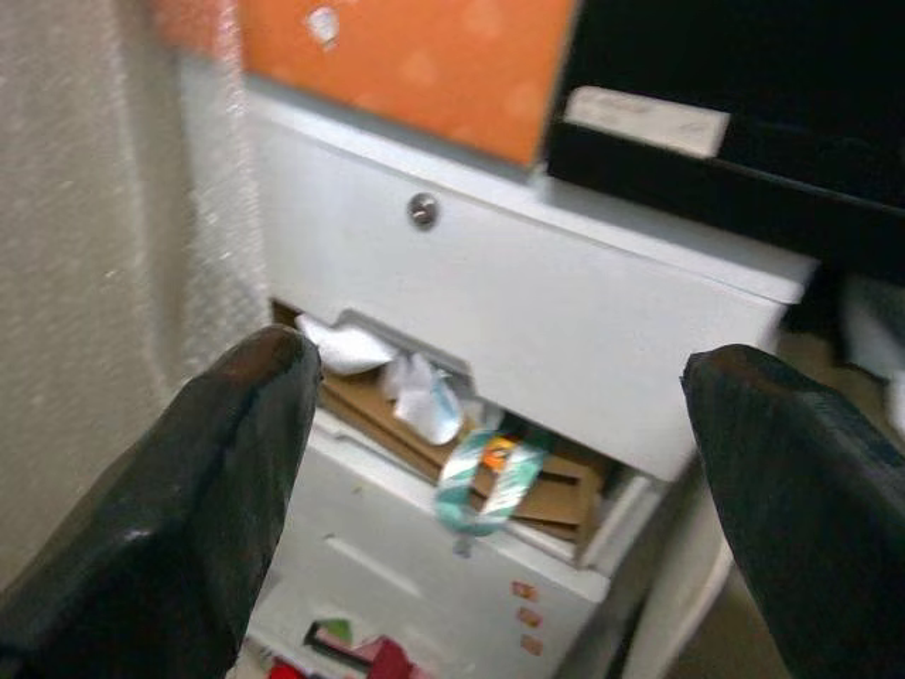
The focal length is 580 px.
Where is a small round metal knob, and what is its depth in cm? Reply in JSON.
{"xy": [420, 212], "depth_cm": 37.8}
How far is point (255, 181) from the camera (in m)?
0.420
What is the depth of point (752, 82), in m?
0.248
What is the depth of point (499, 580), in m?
0.520
